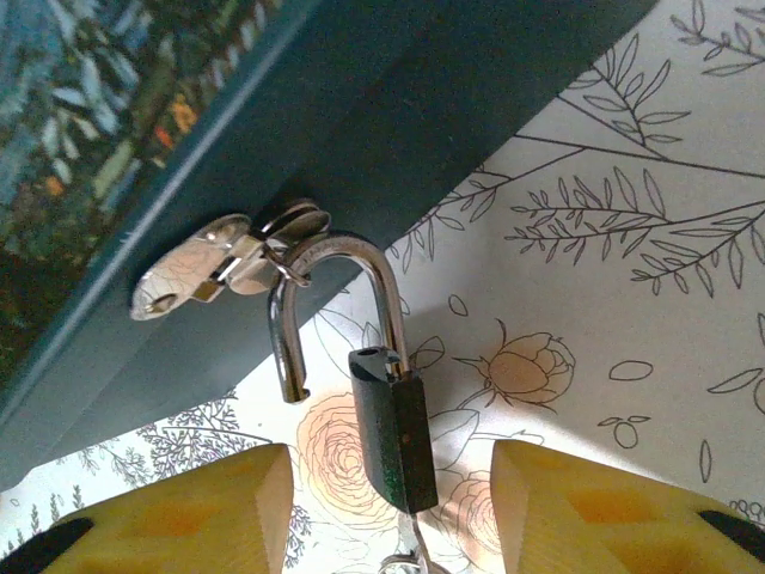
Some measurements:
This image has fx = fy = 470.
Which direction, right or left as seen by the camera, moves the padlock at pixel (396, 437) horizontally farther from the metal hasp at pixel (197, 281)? Right
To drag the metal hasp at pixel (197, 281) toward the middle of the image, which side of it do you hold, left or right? Right
